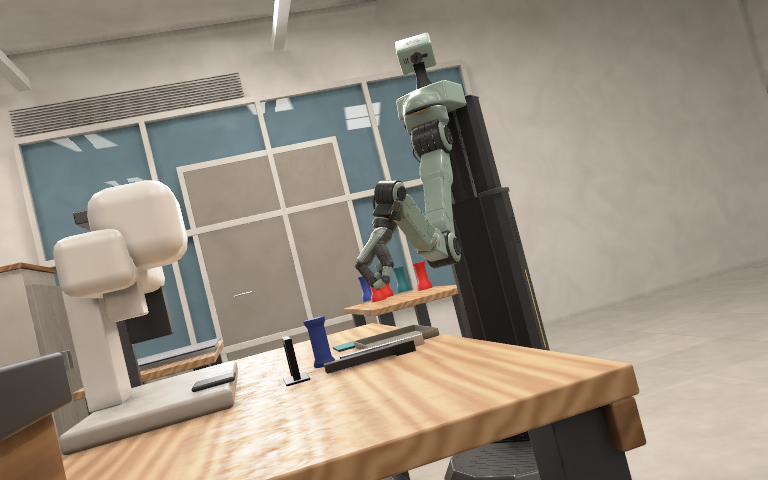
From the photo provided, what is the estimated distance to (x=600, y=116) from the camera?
6.77 m

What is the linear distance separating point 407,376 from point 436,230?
68.4 cm

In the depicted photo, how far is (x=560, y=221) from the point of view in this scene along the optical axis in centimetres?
654.6

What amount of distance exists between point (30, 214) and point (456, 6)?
451.8cm

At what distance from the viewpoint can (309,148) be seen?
598.0cm

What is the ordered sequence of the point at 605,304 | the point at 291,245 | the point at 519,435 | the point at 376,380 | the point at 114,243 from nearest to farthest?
the point at 376,380
the point at 114,243
the point at 519,435
the point at 291,245
the point at 605,304

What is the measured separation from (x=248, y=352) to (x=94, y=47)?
3.10m

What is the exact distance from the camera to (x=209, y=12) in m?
5.72

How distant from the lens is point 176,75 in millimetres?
5863

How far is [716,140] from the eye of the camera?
7048mm

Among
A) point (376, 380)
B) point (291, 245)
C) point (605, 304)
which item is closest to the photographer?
point (376, 380)

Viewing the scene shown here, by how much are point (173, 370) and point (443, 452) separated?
2.73 meters

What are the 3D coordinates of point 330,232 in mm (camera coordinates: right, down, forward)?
(-504, -71, 5944)

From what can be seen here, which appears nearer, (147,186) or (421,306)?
(147,186)

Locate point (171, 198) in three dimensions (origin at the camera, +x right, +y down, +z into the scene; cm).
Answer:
(-50.4, -9.9, 149.7)

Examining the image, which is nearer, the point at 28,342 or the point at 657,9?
the point at 28,342

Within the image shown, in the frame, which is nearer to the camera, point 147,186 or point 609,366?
point 609,366

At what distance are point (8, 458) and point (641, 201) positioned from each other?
23.030 ft

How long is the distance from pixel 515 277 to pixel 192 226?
4.14 metres

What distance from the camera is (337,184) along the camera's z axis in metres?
6.00

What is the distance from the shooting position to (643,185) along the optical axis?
6.80 m

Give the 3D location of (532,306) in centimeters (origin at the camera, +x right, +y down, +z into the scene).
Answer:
(51.4, 23.0, 218.4)

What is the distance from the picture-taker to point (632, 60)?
22.702ft
